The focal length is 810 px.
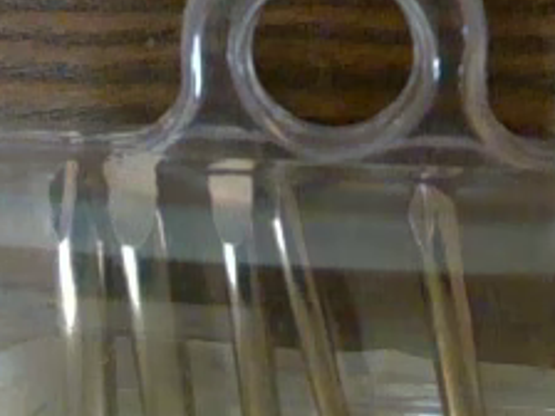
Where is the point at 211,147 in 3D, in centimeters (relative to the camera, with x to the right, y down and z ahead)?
(-0.6, -0.6, 7.8)

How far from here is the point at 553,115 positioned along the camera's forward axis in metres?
0.077

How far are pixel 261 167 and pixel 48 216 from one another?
0.022 meters

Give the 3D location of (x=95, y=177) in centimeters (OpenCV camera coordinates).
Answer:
(-1.8, -0.3, 8.0)

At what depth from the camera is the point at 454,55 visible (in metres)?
0.075

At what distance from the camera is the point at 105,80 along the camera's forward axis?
0.080 meters

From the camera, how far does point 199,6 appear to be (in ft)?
0.250

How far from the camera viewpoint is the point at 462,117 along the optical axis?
7.6 centimetres

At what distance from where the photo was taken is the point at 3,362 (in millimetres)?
88

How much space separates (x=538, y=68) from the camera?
0.076 m

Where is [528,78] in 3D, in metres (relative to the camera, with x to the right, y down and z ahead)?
(0.024, -0.012, 0.076)

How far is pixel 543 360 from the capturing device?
8.0cm

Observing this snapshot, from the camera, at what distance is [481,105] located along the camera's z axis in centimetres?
7.6
